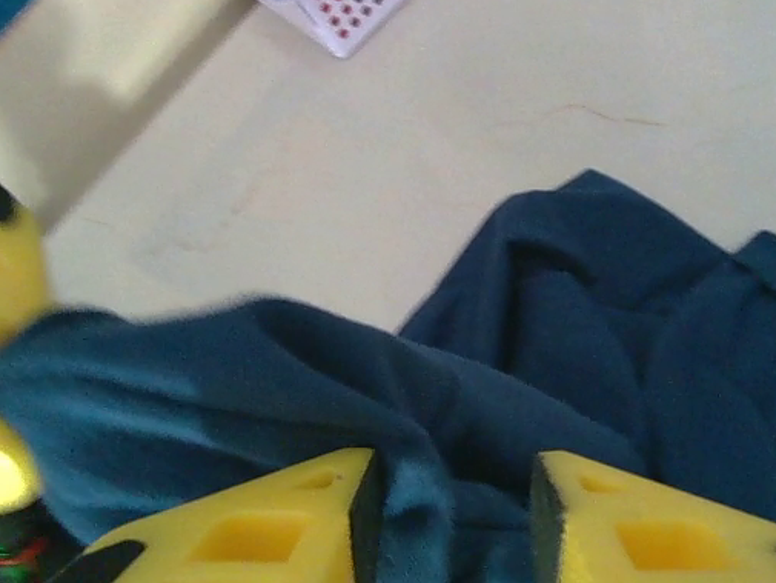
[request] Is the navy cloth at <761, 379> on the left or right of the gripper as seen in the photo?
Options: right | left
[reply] right
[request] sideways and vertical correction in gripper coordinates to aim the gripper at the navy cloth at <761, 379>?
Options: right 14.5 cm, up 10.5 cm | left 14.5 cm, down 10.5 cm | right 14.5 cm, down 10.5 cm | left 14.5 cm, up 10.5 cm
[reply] right 14.5 cm, down 10.5 cm
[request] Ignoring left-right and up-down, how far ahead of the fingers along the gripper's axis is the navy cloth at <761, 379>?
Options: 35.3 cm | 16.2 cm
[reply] 16.2 cm
